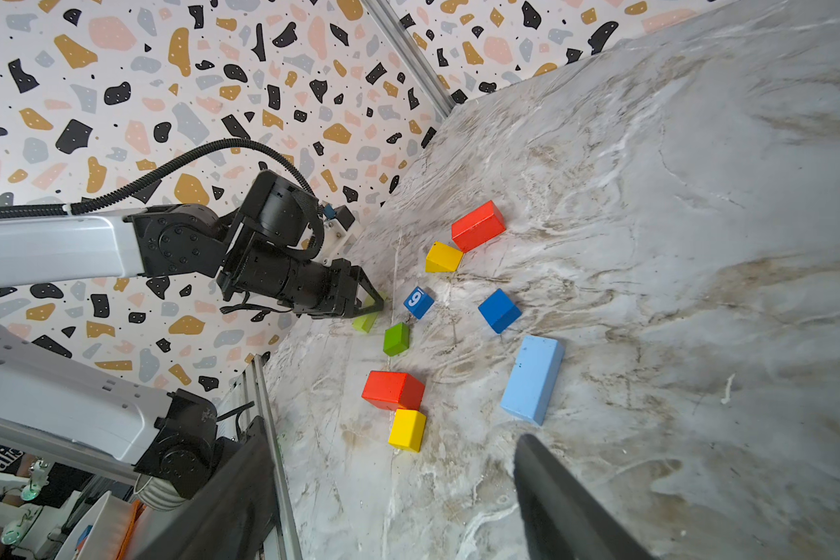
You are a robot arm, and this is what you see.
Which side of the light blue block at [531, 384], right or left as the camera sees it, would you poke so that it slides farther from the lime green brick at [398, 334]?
left
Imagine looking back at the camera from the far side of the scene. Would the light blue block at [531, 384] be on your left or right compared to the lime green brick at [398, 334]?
left
